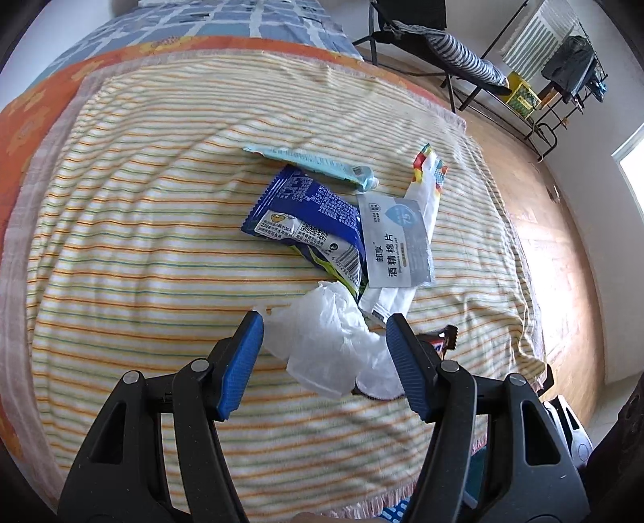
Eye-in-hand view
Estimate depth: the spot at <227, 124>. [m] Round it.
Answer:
0.19 metres.
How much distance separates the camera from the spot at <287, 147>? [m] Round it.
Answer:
0.20 metres.
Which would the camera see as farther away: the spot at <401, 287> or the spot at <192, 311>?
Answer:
The spot at <401, 287>.
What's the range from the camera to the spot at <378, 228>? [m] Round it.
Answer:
0.19 metres.
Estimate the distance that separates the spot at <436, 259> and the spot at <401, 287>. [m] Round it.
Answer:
0.06 metres.
